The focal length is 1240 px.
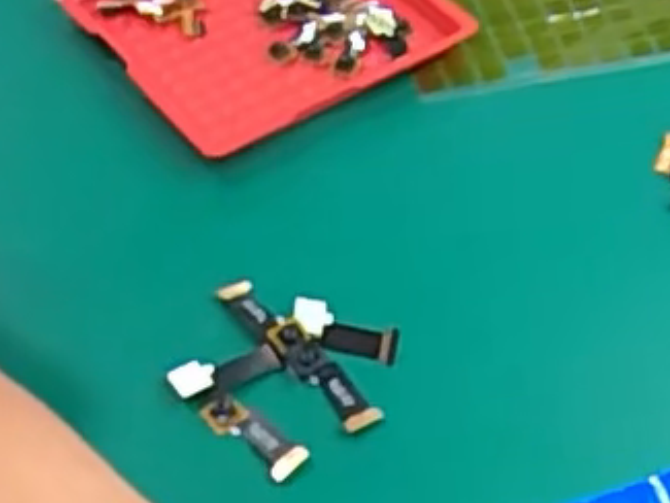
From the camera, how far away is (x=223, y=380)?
309 mm

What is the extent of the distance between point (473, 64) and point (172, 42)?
0.097m

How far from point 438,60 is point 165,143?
0.292 feet

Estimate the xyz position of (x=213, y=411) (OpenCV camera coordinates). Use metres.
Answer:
(-0.029, 0.039, 0.304)

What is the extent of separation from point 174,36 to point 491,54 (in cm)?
10.2

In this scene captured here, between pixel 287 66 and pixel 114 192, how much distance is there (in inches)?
2.68

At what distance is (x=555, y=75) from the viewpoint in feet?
1.267

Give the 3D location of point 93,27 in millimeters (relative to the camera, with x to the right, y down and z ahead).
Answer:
(-76, -71, 397)

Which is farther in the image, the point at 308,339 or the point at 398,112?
the point at 398,112

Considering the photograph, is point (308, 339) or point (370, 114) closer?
point (308, 339)

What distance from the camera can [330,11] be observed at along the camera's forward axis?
403mm

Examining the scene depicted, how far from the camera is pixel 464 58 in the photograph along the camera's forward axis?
38.8 cm

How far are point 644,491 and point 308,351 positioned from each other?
0.089 m

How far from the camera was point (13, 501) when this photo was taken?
192 mm

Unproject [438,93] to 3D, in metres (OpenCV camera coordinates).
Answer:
(0.032, -0.049, 0.383)

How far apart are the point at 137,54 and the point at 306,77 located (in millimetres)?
55

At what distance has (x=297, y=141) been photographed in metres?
0.368

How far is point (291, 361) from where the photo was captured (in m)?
0.313

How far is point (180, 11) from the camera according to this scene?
406 millimetres

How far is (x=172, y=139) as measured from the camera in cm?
36.5
